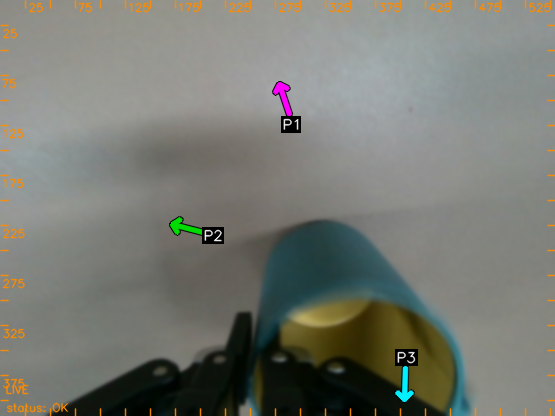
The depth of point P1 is 187 mm.
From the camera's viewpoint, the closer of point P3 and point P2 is point P3.
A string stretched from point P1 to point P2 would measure 105 mm.
